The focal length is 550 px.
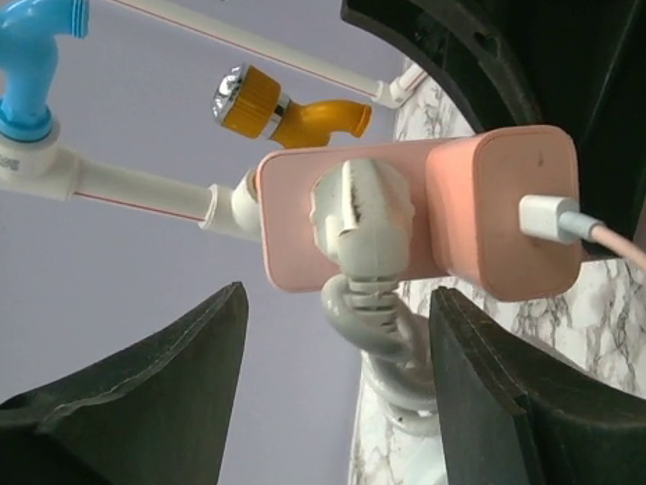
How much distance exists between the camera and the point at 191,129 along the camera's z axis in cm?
70.6

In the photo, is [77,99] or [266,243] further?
[77,99]

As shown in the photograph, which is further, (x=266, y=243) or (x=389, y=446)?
(x=389, y=446)

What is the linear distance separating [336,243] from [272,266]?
0.090ft

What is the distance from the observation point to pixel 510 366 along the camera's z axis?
88 millimetres

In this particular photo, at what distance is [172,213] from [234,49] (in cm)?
43.8

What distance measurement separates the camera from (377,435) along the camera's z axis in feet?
2.332

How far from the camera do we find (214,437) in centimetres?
11.8

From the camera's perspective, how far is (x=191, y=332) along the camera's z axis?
4.29 inches

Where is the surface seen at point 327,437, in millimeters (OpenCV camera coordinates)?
(7, 269, 756)

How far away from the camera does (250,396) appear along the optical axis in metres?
0.713

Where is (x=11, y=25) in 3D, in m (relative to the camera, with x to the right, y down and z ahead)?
(-0.141, -0.098, 0.254)

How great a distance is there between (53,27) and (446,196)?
0.210m

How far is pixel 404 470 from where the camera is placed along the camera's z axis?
2.112 feet

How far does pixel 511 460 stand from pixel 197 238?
65.4 centimetres

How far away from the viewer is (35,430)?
5.7 centimetres

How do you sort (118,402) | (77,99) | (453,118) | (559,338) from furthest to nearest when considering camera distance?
(453,118) > (77,99) > (559,338) > (118,402)

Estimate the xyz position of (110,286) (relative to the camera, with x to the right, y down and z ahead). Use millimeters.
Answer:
(-244, 51, 646)

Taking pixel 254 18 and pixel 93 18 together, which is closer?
pixel 93 18

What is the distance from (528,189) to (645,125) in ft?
0.202

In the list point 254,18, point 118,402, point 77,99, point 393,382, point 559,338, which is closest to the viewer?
point 118,402

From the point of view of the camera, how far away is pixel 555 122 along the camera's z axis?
15.6 cm

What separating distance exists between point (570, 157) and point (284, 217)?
0.082 m
